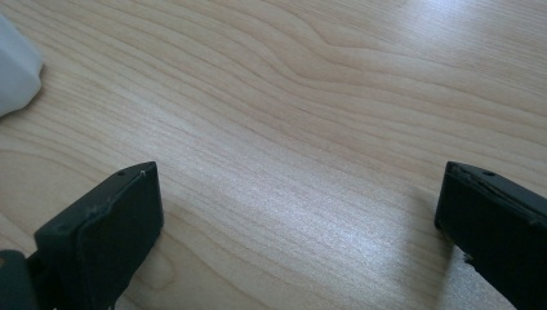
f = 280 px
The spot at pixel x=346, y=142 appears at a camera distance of 4 in.
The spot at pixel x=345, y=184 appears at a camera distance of 4 in.
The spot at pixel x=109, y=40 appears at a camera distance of 5 in.
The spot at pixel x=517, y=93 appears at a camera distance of 5 in.
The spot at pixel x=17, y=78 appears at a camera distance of 4 in.
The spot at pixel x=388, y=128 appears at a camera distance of 4 in.
